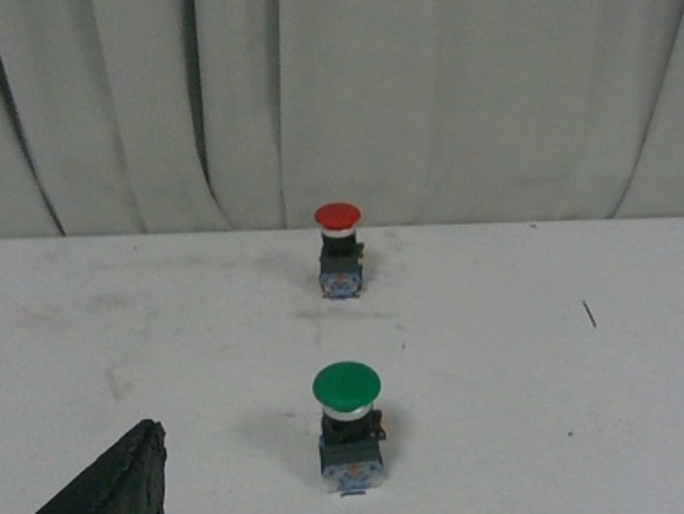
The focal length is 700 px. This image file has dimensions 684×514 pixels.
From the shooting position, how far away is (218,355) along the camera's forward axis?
545 mm

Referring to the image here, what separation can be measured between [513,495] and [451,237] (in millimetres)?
320

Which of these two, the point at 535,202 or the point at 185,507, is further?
the point at 535,202

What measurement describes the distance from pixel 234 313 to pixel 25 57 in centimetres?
28.1

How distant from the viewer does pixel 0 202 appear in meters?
0.70

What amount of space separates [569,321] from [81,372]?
1.261 ft

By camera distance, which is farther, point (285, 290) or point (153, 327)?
point (285, 290)

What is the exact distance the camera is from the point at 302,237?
702mm

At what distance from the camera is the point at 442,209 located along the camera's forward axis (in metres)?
0.69

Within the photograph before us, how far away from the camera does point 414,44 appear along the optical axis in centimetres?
59.4

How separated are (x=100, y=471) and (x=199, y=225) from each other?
2.088 ft

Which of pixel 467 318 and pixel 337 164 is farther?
pixel 337 164

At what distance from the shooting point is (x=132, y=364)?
540 millimetres

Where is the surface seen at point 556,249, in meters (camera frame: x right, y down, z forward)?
(0.205, -0.007, 0.659)

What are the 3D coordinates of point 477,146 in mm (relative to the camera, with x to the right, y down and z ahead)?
(127, -103, 651)

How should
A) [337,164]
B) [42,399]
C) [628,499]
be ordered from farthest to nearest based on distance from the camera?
1. [337,164]
2. [42,399]
3. [628,499]

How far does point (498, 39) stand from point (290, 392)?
343 millimetres

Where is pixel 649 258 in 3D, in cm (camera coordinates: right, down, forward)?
(28.6, 0.2, 63.6)

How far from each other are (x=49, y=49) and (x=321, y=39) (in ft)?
0.76

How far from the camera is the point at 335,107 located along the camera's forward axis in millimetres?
624

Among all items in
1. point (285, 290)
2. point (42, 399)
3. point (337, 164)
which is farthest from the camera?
point (337, 164)

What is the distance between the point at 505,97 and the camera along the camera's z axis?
624mm

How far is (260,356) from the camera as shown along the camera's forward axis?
0.54 m
